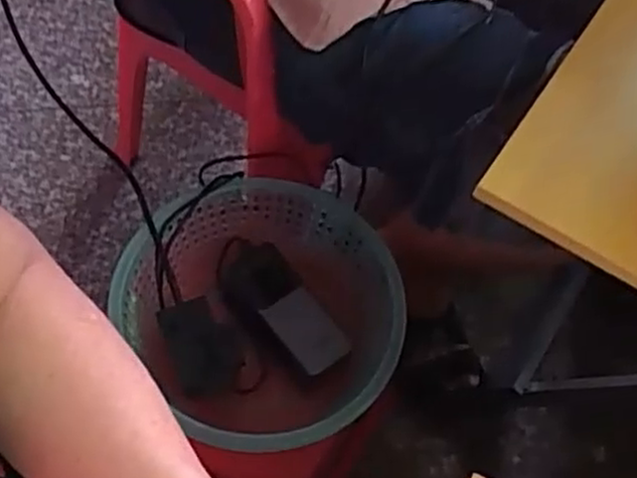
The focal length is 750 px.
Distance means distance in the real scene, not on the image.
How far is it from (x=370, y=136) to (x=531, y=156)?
17.4cm

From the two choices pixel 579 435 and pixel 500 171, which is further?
pixel 579 435

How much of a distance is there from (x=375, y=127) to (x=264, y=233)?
0.154 meters

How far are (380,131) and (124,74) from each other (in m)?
0.418

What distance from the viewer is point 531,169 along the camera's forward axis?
19.56 inches

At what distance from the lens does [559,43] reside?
596mm

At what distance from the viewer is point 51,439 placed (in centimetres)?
32.7

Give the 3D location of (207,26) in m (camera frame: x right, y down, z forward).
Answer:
(-0.107, -0.201, 0.731)

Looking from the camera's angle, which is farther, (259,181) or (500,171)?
(259,181)

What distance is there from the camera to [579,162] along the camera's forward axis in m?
0.514

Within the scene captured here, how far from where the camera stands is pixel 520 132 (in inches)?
19.72

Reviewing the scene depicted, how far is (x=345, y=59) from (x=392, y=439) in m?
0.474

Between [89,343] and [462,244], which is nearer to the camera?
[89,343]

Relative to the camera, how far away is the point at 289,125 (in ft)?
2.412

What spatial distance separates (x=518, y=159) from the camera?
495 mm

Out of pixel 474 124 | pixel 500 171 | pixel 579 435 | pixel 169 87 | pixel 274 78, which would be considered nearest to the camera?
pixel 500 171

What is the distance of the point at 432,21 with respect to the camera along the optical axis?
0.636 meters

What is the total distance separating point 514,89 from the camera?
58.1cm

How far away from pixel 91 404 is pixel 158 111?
89.6cm

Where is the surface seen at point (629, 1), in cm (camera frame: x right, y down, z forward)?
(22.0, -16.7, 57.3)

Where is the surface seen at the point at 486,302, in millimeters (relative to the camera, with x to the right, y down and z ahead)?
(230, 89, 1053)

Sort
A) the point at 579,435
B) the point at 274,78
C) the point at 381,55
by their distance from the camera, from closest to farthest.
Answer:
the point at 381,55
the point at 274,78
the point at 579,435

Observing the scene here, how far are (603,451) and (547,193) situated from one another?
0.589 meters
